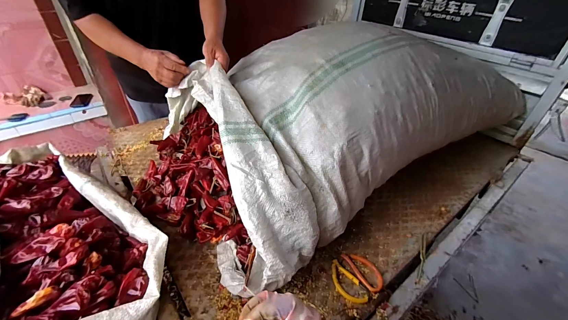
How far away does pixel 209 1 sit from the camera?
2.391 feet

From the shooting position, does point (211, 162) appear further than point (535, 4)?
No

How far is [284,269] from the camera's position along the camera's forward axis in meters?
0.445

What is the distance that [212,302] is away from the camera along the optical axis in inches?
18.71

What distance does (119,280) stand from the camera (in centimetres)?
41.6

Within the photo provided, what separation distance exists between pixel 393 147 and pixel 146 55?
0.663 metres

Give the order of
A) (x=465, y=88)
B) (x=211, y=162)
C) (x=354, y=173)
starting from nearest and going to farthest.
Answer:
1. (x=354, y=173)
2. (x=211, y=162)
3. (x=465, y=88)

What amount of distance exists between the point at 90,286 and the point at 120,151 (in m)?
0.524

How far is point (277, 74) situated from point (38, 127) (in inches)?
49.87

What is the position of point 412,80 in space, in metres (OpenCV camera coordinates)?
(0.309, -0.191, 0.622)

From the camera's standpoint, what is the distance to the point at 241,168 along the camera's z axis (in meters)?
0.512

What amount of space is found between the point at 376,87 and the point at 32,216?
77.0cm

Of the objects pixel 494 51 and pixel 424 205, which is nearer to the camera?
pixel 424 205

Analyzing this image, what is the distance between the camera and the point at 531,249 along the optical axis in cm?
111.4

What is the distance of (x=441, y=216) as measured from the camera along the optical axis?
0.656 metres

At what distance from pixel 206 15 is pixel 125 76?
378 millimetres

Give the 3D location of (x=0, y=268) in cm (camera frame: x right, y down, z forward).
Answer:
(-44.7, 17.1, 40.7)

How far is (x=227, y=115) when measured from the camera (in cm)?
56.7

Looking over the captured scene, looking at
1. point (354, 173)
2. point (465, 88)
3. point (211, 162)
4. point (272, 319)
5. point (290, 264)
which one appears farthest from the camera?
point (465, 88)

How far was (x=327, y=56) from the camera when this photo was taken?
0.620 metres

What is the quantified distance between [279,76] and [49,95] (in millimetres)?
1466

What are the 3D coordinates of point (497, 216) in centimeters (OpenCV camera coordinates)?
(100.9, 26.5, 122.1)

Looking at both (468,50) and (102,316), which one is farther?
(468,50)
